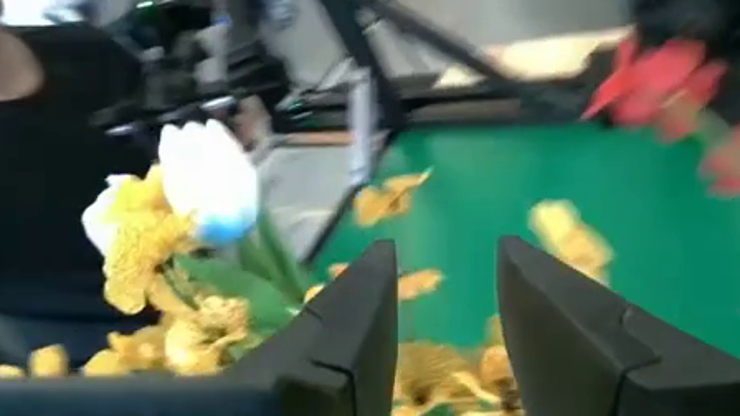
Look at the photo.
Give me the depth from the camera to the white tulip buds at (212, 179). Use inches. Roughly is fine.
Around 8 inches

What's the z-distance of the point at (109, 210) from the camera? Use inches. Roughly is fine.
Around 8 inches

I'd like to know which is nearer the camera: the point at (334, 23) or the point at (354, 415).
The point at (354, 415)

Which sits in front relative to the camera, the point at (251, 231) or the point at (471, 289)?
The point at (251, 231)

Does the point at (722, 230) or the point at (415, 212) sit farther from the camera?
The point at (415, 212)

